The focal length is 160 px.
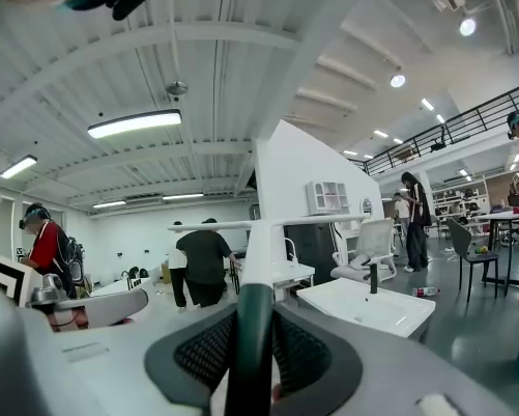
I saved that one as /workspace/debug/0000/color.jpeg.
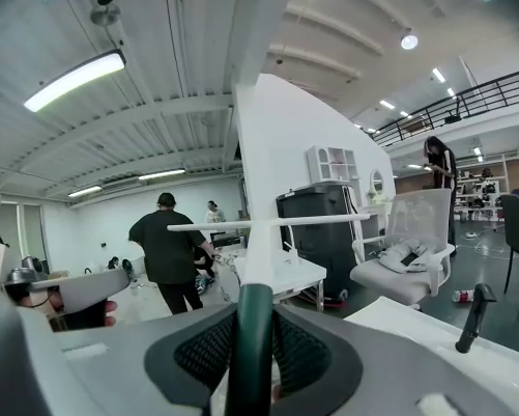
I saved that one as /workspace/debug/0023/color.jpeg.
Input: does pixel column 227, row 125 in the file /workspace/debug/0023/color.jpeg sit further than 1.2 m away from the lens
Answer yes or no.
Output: yes
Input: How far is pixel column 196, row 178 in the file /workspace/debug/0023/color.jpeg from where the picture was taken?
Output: The depth is 4.23 m.
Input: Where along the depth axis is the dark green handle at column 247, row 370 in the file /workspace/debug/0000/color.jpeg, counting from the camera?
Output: 0.06 m, roughly.
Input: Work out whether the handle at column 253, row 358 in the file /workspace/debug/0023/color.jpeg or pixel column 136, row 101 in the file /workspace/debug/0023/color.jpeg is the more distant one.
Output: Probably pixel column 136, row 101 in the file /workspace/debug/0023/color.jpeg.
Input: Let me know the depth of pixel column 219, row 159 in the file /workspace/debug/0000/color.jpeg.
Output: Looks like 3.30 m.
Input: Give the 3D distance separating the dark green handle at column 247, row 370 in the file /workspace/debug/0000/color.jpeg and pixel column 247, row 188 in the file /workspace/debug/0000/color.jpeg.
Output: Roughly 4.77 m in a straight line.
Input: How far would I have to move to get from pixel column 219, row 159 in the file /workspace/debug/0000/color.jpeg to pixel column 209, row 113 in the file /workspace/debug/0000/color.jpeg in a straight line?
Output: Somewhere around 1.38 m.
